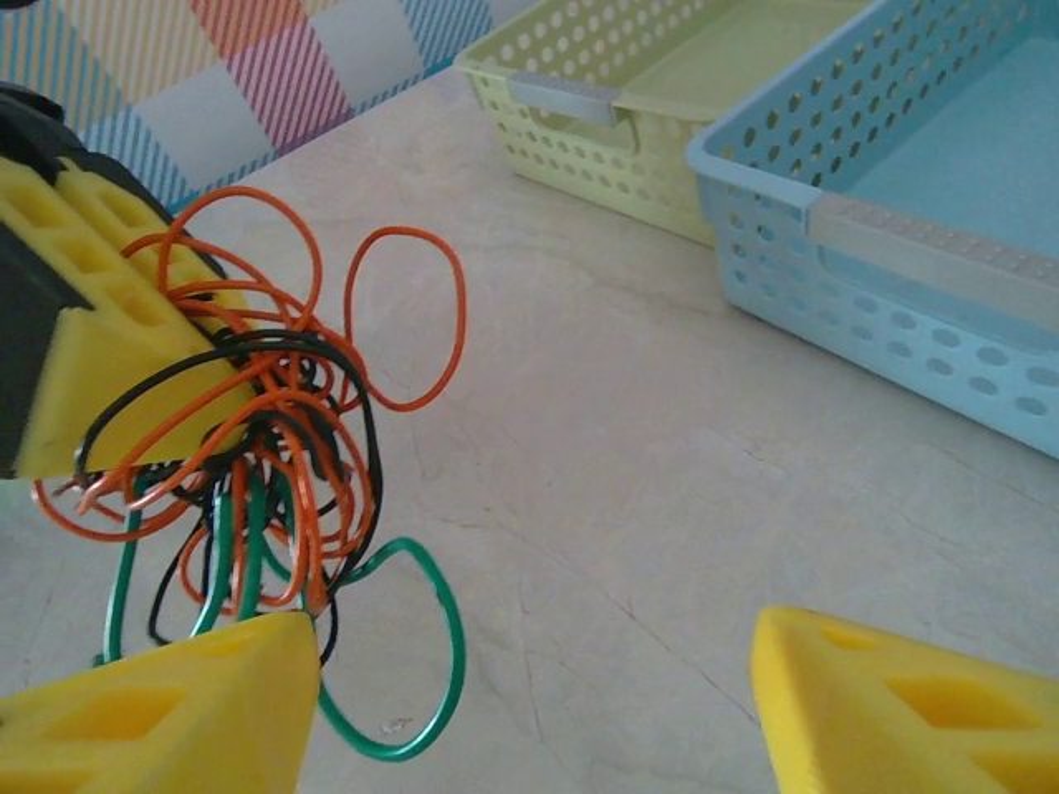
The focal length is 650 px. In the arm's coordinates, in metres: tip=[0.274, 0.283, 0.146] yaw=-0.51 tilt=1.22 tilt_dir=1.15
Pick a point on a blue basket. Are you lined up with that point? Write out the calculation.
Blue basket: at (881, 189)
Going straight down, the gripper lands: below the picture
Gap right in the picture ≈ 0.157 m
Gap up in the picture ≈ 0.263 m
Picture right, in the arm's axes = (cos(yaw), sin(yaw)) = (cos(-0.51), sin(-0.51)) = (0.873, -0.488)
Picture up, in the arm's axes = (-sin(yaw), cos(yaw)) = (0.488, 0.873)
Move = gap right × picture right + gap up × picture up = 0.157 × (0.873, -0.488) + 0.263 × (0.488, 0.873) = (0.265, 0.153) m
Target = tip + move = (0.274, 0.283) + (0.265, 0.153) = (0.539, 0.436) m
Length of the move = √(0.265² + 0.153²) = 0.306 m
Lined up (within 0.02 m)? 0.306 ≥ 0.02, so no
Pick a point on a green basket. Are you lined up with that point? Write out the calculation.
Green basket: at (598, 90)
Going straight down, the gripper lands: below the picture
Gap right in the picture ≈ 0.026 m
Gap up in the picture ≈ 0.283 m
Picture right, in the arm's axes = (cos(yaw), sin(yaw)) = (cos(-0.51), sin(-0.51)) = (0.873, -0.488)
Picture up, in the arm's axes = (-sin(yaw), cos(yaw)) = (0.488, 0.873)
Move = gap right × picture right + gap up × picture up = 0.026 × (0.873, -0.488) + 0.283 × (0.488, 0.873) = (0.161, 0.234) m
Target = tip + move = (0.274, 0.283) + (0.161, 0.234) = (0.435, 0.517) m
Length of the move = √(0.161² + 0.234²) = 0.284 m
Lined up (within 0.02 m)? 0.284 ≥ 0.02, so no
